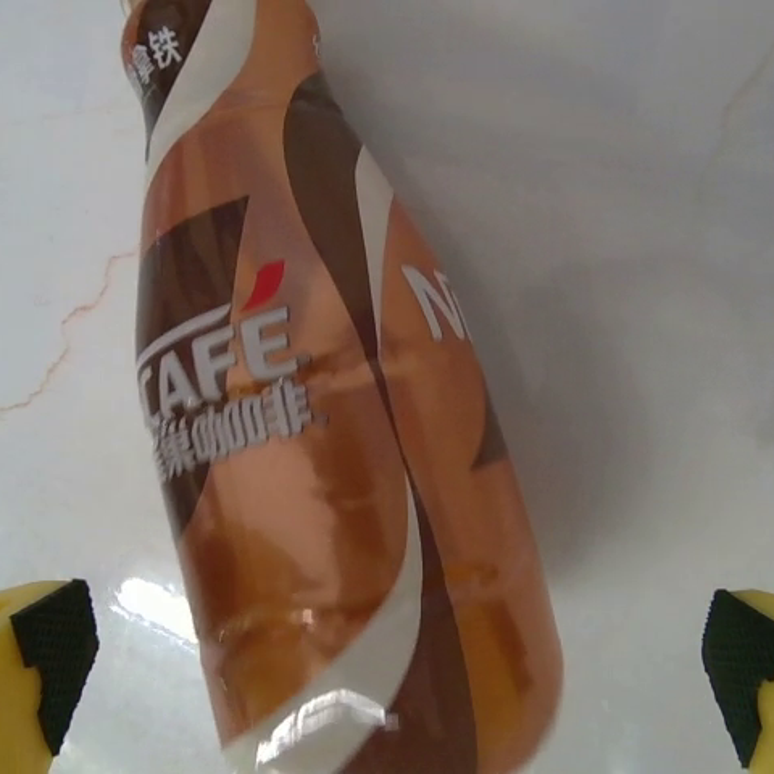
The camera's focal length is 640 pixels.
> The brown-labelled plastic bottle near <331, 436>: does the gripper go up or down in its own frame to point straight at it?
up
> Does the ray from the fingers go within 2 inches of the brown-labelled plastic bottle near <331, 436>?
yes
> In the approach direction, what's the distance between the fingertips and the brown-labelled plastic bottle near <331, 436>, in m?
0.006 meters
